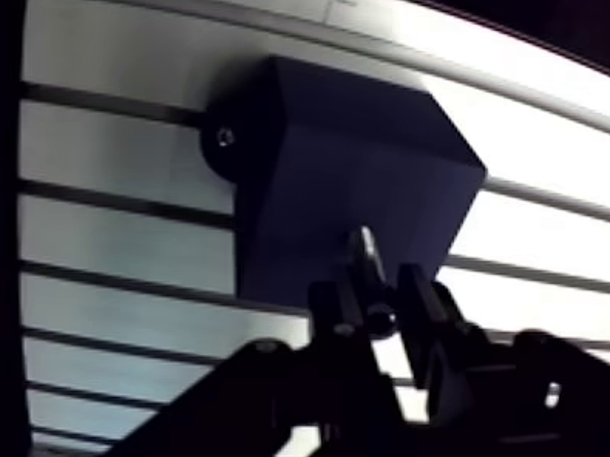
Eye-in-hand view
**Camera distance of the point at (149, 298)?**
Roughly 308 millimetres from the viewpoint.

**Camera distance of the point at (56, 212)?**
Roughly 271 millimetres from the viewpoint.

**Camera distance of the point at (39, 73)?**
Roughly 229 millimetres from the viewpoint.

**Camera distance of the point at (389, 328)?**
Roughly 174 millimetres from the viewpoint.

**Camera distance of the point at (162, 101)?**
Roughly 245 millimetres from the viewpoint.

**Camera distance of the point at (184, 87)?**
Roughly 243 millimetres from the viewpoint.

